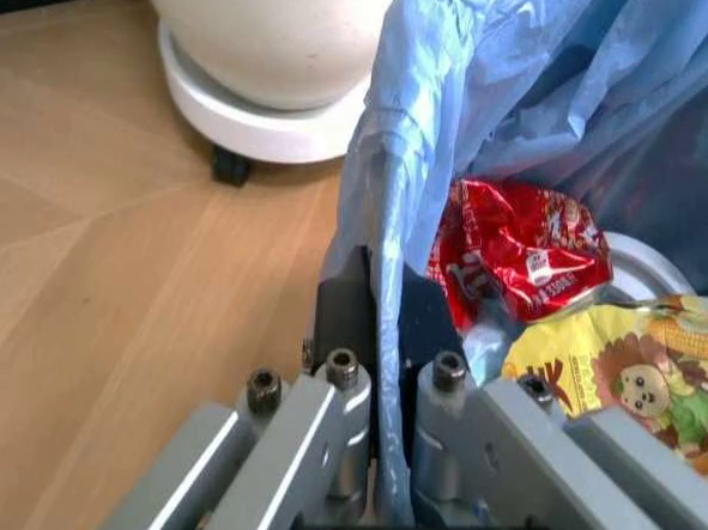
- the point at (78, 178) vs the red packet seen at (518, 253) nearer camera: The red packet seen at (518, 253)
- the point at (191, 458) depth: 2.8 inches
- camera range to the point at (170, 314): 18.5 inches
- the point at (544, 36) camera distance: 6.4 inches
- the point at (528, 159) range from camera: 7.8 inches
- distance camera to the point at (484, 186): 8.0 inches
